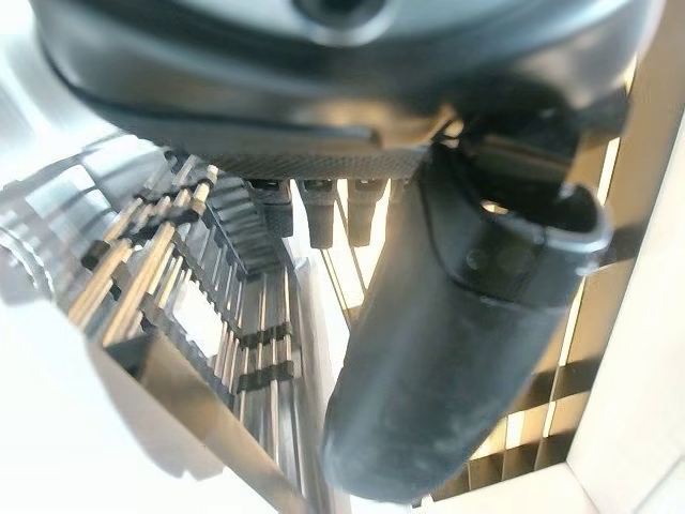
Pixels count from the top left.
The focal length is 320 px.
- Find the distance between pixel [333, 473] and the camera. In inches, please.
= 3.4
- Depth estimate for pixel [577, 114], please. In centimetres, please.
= 5.0
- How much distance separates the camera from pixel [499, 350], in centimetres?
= 5.6
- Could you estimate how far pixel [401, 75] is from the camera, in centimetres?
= 4.7
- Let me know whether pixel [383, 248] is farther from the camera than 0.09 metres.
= no
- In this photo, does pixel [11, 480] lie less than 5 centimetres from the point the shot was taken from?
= no
